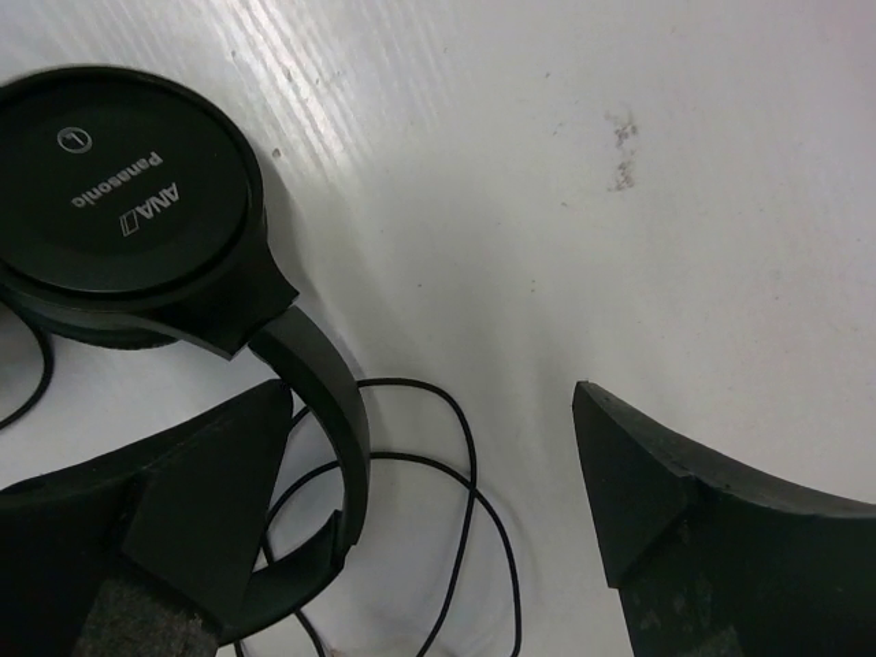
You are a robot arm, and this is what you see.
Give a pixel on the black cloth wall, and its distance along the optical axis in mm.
There isn't a black cloth wall in this view.
